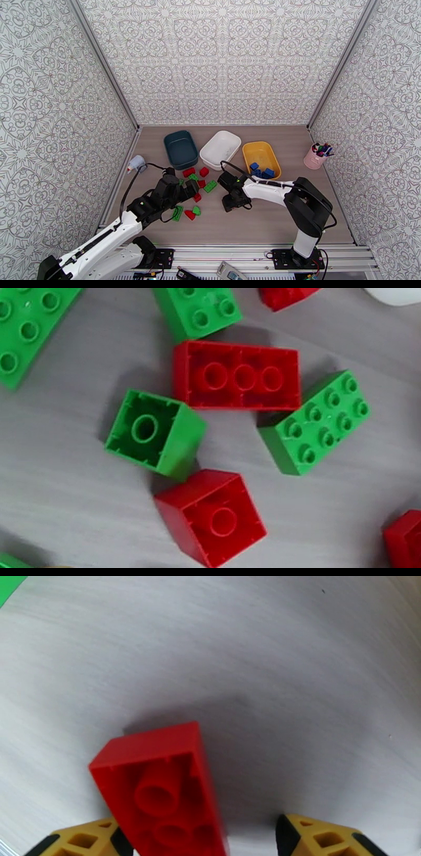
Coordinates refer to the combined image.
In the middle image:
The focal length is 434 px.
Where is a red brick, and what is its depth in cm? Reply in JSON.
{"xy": [238, 375], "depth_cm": 21.7}
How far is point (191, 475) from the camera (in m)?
0.209
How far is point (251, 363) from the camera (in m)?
0.223
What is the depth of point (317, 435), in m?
0.236
